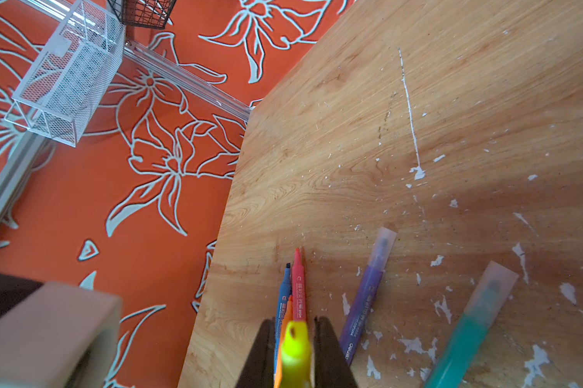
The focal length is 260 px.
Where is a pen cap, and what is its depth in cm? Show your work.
Pixel: (488, 297)
Edge pixels: (476, 320), (505, 267)
Size in the image = √((505 − 476)² + (320 − 267)²) = 60 px
Real size ≈ 3.5 cm
Depth = focal length × real size ÷ size in the image = 260 × 3.5 ÷ 60 = 15.2 cm
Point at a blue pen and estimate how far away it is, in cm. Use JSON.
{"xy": [285, 292], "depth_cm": 33.7}
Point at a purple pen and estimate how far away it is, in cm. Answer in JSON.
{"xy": [385, 237], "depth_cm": 23.9}
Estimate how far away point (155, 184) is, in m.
0.669
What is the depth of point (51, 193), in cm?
55.1
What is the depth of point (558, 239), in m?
0.150
